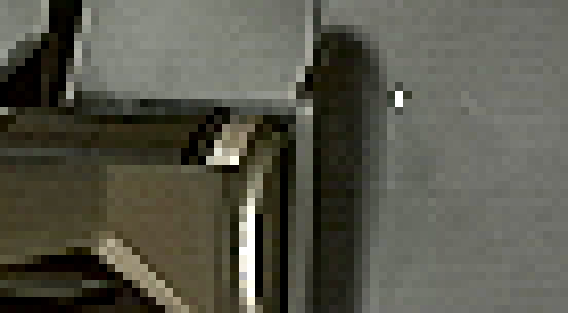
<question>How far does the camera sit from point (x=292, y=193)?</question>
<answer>Around 15.7 in.</answer>
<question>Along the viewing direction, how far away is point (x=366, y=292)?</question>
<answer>Around 16.0 in.</answer>
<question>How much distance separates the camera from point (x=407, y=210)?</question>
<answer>Around 16.0 in.</answer>
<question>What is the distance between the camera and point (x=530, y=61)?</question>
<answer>Around 15.8 in.</answer>
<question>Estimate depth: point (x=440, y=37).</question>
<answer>Around 16.3 in.</answer>
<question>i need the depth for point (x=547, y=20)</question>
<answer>Around 15.8 in.</answer>
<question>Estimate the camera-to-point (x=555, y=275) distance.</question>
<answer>Around 15.3 in.</answer>
